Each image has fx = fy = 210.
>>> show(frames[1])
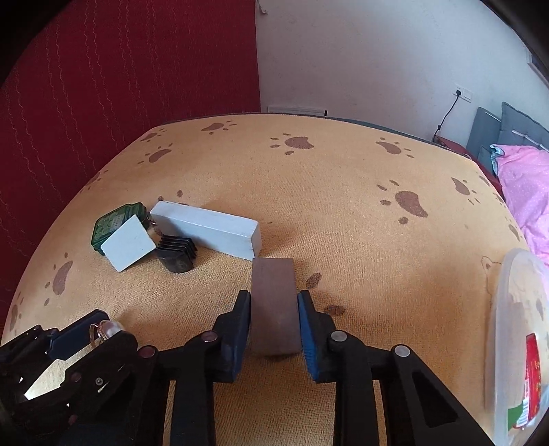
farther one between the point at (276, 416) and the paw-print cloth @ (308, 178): the paw-print cloth @ (308, 178)
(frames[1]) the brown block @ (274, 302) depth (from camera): 118 millimetres
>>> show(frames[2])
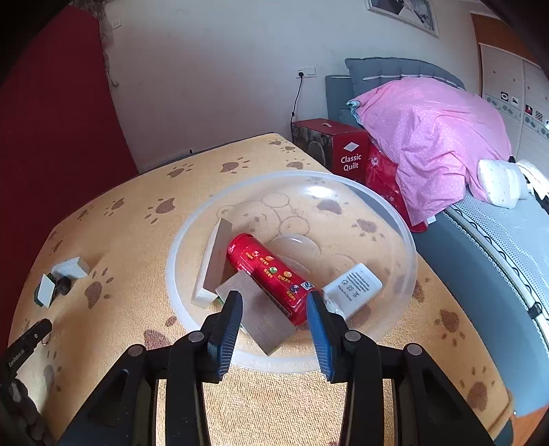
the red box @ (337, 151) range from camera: 1085 millimetres
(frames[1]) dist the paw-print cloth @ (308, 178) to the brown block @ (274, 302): 142 millimetres
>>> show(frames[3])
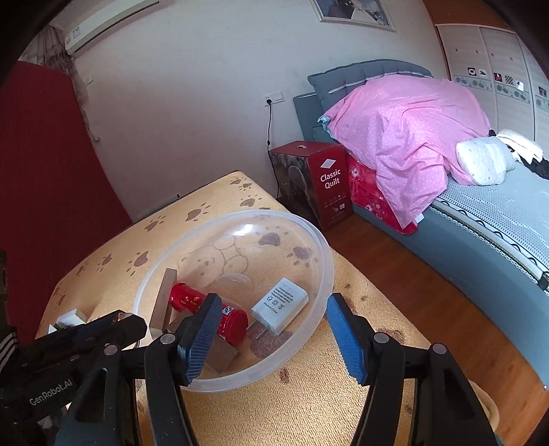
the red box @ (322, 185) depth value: 1216 millimetres
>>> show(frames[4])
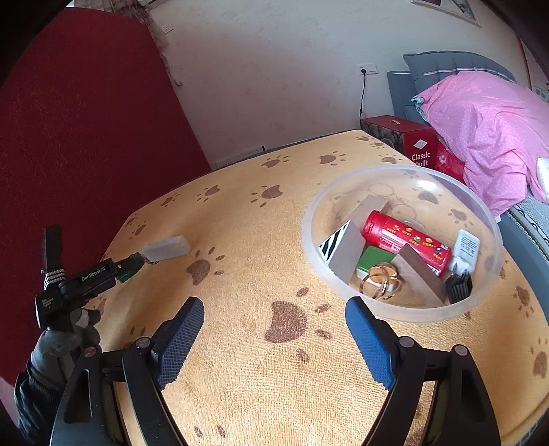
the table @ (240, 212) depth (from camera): 341 millimetres
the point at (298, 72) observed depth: 1129 millimetres
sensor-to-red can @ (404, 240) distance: 164 millimetres
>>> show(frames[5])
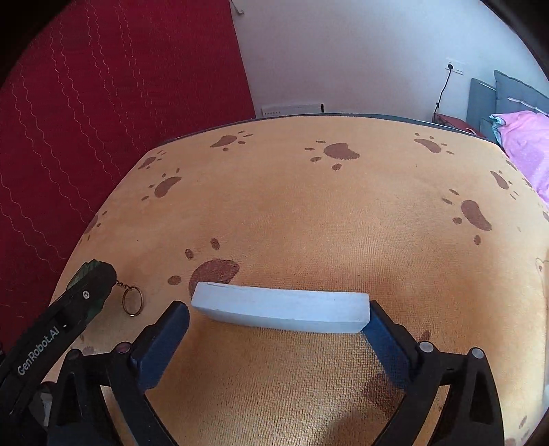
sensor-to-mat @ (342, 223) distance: 156 millimetres
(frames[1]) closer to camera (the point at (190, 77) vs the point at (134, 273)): the point at (134, 273)
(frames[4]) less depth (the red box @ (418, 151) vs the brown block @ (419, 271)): the brown block
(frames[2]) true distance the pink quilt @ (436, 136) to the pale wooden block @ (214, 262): 1043 millimetres
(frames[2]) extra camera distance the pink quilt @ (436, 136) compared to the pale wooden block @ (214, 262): 493 millimetres
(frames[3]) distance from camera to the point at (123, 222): 1245 millimetres
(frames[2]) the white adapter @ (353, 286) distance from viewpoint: 149 millimetres
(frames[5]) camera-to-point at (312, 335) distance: 110 millimetres
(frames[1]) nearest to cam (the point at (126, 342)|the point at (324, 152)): the point at (126, 342)
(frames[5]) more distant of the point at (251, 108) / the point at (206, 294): the point at (251, 108)
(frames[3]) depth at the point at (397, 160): 825 millimetres
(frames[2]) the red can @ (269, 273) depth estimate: 157 millimetres
